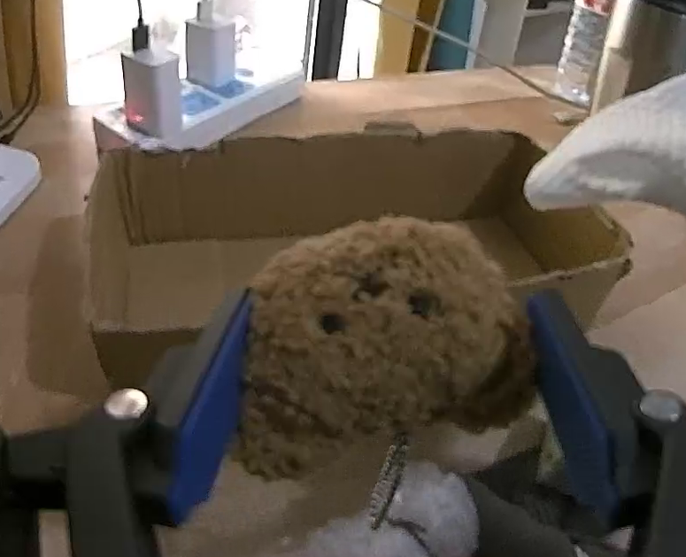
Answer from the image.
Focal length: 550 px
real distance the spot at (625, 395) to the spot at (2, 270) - 12.9 inches
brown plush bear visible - yes
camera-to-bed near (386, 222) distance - no bed in view
